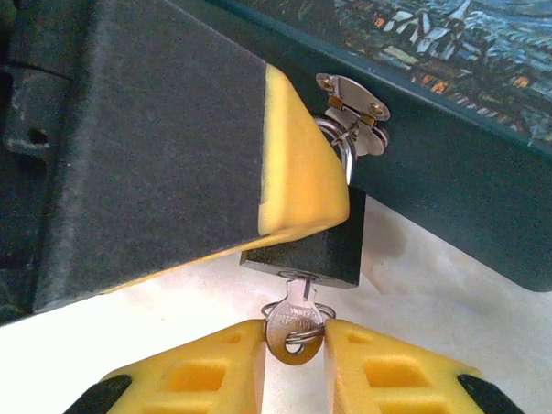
1. how much to nudge the hand left or right for the small dark padlock at (x=320, y=250)
(in inches) Reply in plain English.
The sideways correction needed to align the end effector with the small dark padlock at (x=320, y=250) is 0.3 in to the right.
2. How far left or right should I steer the arm to line up with the hasp at (x=353, y=115)? (in inches) Reply in plain English.
The lateral offset of the hasp at (x=353, y=115) from the gripper fingertips is 0.7 in to the right.
3. How far are the gripper fingertips from the silver key at (x=296, y=319)? (in inches) Reply in plain English.
Straight-line range from the fingertips to the silver key at (x=296, y=319): 0.2 in.
4. Forward gap along the gripper's axis between gripper tips and the hasp at (x=353, y=115)? (in inches) Reply in plain English.
Looking down the gripper's axis, the fingertips are behind the hasp at (x=353, y=115) by 1.5 in.
5. Could you estimate how far the small dark padlock at (x=320, y=250) is from the camera? (in inches) Reply in plain English.
In camera coordinates, the small dark padlock at (x=320, y=250) has a depth of 3.8 in.
